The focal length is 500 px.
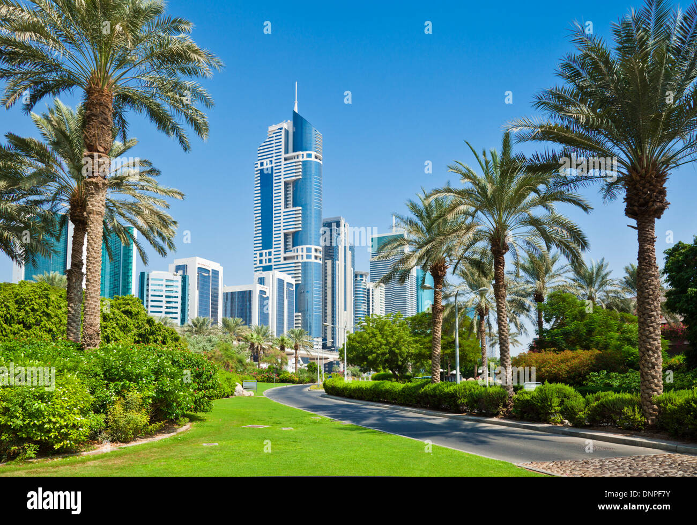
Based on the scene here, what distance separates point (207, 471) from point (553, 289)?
143ft

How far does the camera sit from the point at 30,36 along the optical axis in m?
14.7

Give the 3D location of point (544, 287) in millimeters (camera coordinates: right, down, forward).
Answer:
(15499, 1972, 39312)

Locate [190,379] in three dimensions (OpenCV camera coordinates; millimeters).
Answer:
(-5112, 3793, 16094)

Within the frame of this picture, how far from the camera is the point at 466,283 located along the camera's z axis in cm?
4528

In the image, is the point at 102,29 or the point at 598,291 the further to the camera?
the point at 598,291

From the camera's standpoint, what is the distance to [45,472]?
28.4 ft

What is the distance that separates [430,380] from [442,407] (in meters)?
3.54

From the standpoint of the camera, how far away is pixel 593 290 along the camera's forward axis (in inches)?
1901

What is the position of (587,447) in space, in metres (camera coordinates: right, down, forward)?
(5.90, 4.56, 12.28)

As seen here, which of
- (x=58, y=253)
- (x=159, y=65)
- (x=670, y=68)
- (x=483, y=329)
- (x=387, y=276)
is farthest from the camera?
(x=483, y=329)

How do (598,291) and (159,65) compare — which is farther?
(598,291)

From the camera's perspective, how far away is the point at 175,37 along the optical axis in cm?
1670

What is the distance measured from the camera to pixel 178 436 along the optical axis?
45.1ft

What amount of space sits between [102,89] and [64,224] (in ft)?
28.1

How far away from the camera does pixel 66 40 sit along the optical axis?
1602 cm

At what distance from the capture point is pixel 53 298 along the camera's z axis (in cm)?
2434

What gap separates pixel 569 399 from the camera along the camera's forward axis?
1700 centimetres

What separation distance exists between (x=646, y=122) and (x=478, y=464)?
36.9 ft

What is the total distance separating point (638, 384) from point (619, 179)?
1071 cm

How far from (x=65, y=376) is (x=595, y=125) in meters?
16.1

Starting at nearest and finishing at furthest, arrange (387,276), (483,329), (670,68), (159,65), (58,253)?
1. (670,68)
2. (159,65)
3. (58,253)
4. (387,276)
5. (483,329)
